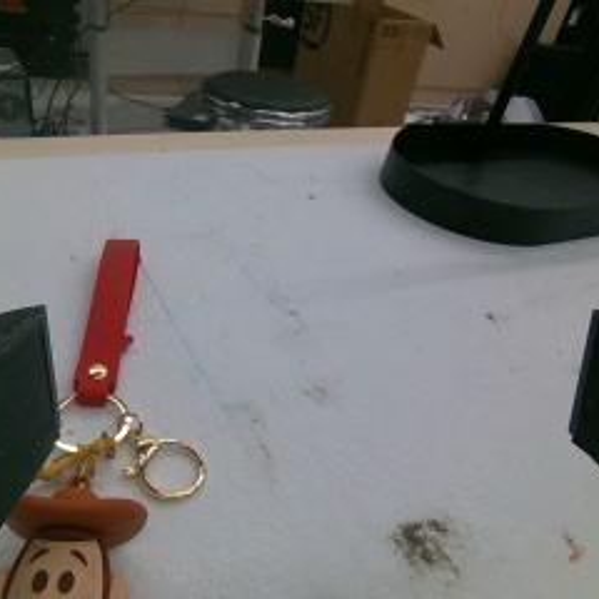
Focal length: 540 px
| depth to the red strap located at (106, 340) | 23.2 cm |
| width of the red strap located at (106, 340) in scene | 1.8 cm |
